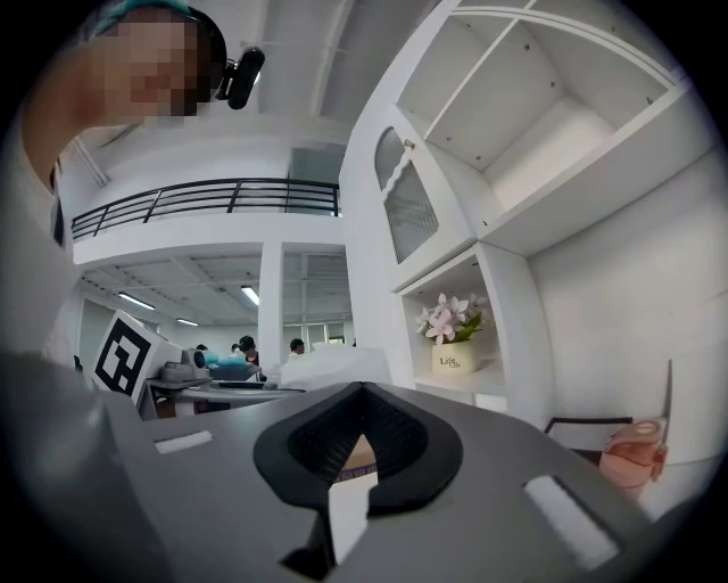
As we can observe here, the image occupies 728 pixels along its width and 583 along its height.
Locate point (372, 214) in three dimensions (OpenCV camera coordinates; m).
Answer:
(0.058, -0.588, 1.222)

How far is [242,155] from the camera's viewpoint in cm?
240.4

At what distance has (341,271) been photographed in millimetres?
3025

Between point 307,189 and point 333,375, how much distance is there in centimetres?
299.4

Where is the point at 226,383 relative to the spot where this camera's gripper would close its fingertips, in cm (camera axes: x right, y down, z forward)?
(-13.8, 4.2, 3.4)

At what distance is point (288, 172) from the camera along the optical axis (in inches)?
107.14

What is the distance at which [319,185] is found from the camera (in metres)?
2.460

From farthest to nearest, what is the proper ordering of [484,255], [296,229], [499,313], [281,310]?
[296,229] → [281,310] → [484,255] → [499,313]

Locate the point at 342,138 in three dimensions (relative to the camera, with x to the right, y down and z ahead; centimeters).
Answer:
(-43.4, -308.7, 273.7)

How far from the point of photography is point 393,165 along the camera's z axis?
481mm

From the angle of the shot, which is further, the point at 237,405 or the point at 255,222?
the point at 255,222

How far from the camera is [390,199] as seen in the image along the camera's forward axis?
512 millimetres

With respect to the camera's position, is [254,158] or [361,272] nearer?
[361,272]

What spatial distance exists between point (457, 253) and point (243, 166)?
153.29 inches

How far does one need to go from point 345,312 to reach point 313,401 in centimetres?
470.9

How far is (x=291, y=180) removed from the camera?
233.3 cm

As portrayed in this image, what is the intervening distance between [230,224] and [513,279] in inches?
98.03

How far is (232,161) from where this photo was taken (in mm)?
2310

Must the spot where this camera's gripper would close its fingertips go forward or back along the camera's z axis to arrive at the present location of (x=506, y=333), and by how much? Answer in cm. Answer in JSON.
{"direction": "forward", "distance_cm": 10.7}

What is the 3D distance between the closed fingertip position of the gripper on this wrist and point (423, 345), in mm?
408

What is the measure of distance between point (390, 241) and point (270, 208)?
8.133 feet

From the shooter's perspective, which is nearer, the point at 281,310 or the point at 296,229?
the point at 281,310

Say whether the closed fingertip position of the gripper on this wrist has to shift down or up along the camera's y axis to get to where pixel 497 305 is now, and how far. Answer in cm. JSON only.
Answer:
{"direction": "up", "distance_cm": 3.3}

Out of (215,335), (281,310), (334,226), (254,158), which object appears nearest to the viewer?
(281,310)

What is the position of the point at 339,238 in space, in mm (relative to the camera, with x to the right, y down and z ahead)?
(-314, -681, 2077)

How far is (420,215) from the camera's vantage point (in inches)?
15.15

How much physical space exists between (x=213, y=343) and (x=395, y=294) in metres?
5.851
